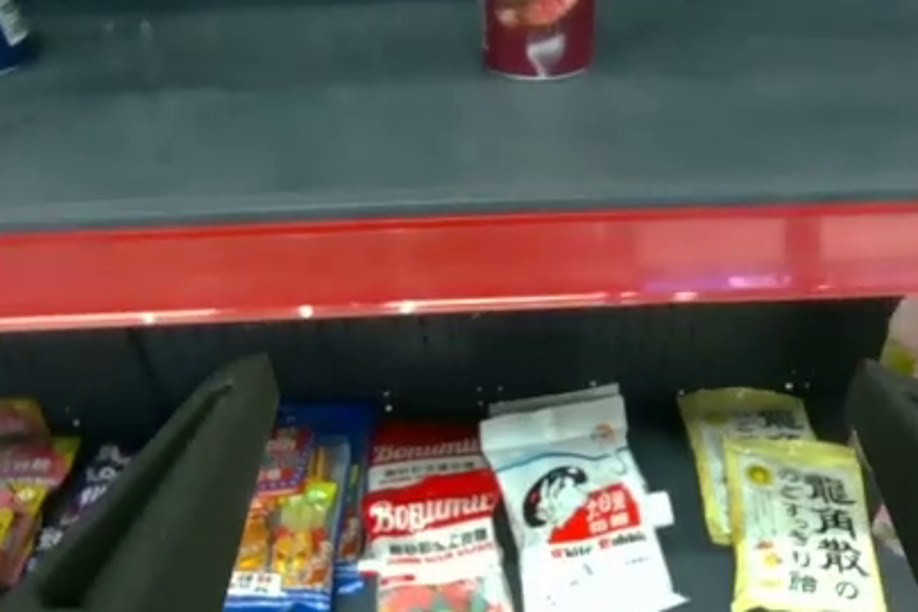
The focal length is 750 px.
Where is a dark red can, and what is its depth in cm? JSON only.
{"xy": [524, 32], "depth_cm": 40.5}
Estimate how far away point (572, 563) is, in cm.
64.2
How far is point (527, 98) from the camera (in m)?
0.401
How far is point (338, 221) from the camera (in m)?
0.314
